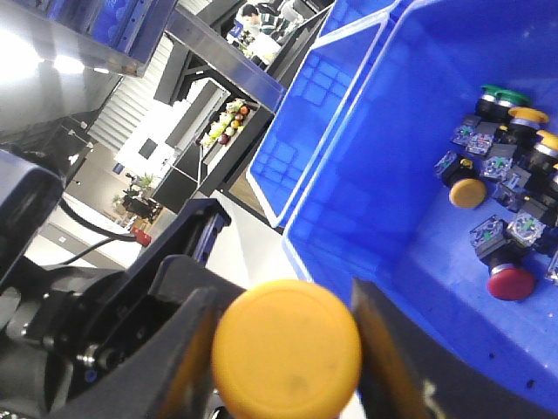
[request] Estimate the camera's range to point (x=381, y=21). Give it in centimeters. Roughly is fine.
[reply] Point (x=381, y=21) sits about 56 cm away.
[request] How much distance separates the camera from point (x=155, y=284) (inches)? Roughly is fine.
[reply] Its depth is about 7 in.
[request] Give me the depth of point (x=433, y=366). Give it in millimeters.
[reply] About 75 mm from the camera.
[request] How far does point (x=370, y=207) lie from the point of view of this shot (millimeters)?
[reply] Looks like 549 mm.
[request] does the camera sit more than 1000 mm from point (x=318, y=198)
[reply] no
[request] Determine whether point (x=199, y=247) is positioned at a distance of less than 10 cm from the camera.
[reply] no
